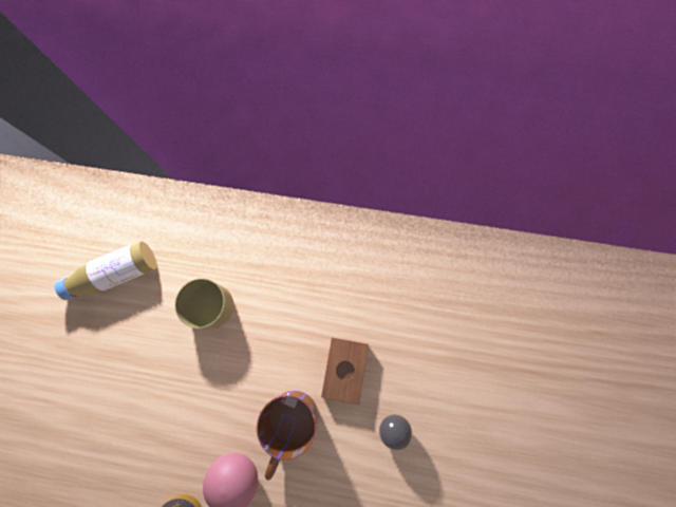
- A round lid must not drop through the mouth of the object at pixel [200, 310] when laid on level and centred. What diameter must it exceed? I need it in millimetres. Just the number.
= 65
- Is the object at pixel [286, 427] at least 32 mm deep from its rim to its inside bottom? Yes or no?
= Yes
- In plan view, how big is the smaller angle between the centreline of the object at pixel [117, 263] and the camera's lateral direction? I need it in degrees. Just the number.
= 24
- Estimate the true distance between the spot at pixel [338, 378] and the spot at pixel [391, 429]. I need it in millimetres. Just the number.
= 91
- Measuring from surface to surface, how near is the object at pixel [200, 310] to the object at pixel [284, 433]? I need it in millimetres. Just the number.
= 127
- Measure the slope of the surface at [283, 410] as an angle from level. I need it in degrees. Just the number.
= 0
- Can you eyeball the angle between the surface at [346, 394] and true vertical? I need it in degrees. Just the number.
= 90
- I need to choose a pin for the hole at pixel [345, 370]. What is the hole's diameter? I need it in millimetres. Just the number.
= 26
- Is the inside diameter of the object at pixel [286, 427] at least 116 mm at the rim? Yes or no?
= No
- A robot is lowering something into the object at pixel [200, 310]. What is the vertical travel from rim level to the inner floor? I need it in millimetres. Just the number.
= 40
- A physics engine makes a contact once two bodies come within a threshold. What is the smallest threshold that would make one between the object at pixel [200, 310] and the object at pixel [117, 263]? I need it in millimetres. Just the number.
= 63
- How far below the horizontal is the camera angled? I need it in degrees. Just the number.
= 76
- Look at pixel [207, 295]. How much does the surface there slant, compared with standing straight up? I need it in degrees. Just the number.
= 90
